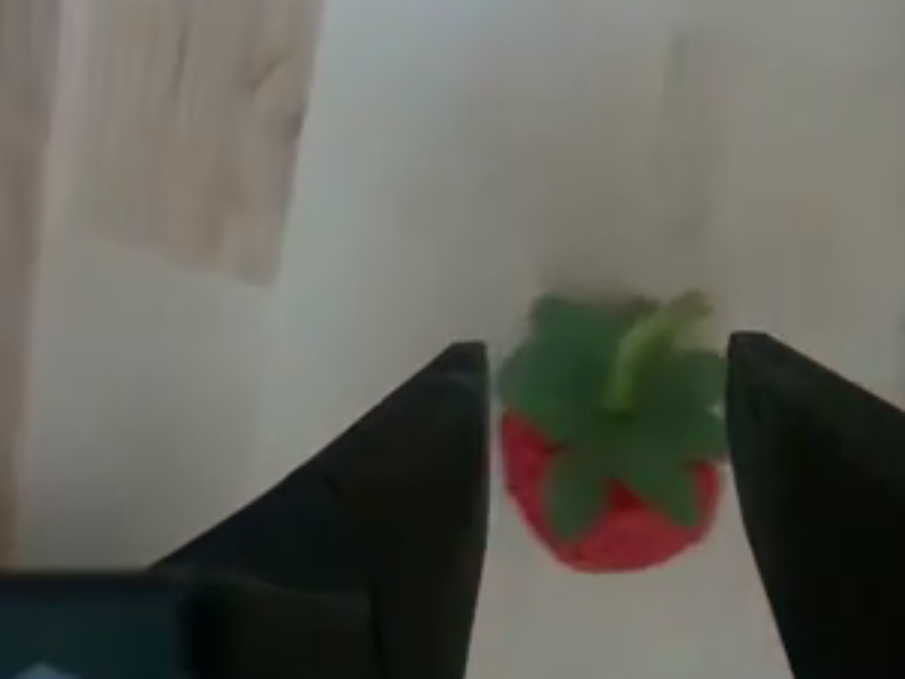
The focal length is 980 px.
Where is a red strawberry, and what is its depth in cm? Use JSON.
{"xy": [611, 449], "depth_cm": 13.8}
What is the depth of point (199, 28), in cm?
15.5
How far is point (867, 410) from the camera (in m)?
0.08
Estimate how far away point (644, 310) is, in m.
0.15
